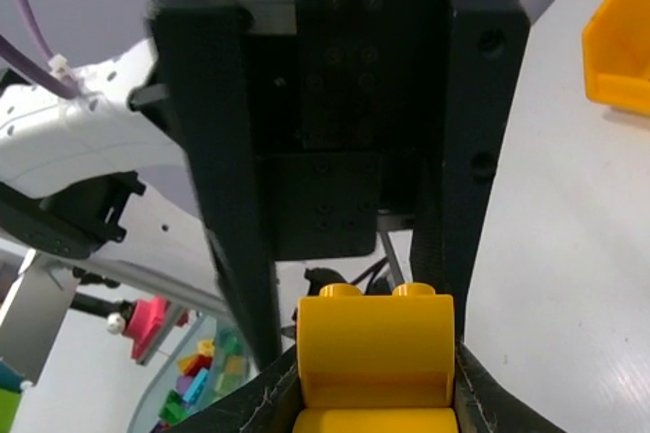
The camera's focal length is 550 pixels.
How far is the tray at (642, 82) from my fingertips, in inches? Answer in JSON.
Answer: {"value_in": 16.8}
